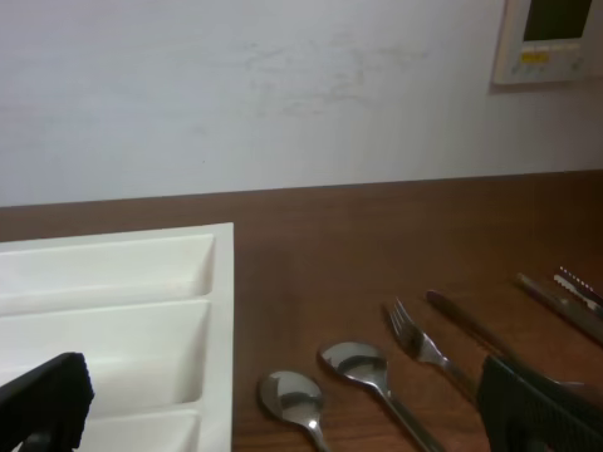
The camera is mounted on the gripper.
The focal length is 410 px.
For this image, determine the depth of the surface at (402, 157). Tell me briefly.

The surface at (402, 157) has a depth from the camera of 61.9 centimetres.

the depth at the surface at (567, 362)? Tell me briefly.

From the lens, the surface at (567, 362) is about 32.3 centimetres away.

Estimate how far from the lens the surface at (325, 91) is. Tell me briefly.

From the lens, the surface at (325, 91) is about 56.0 centimetres away.

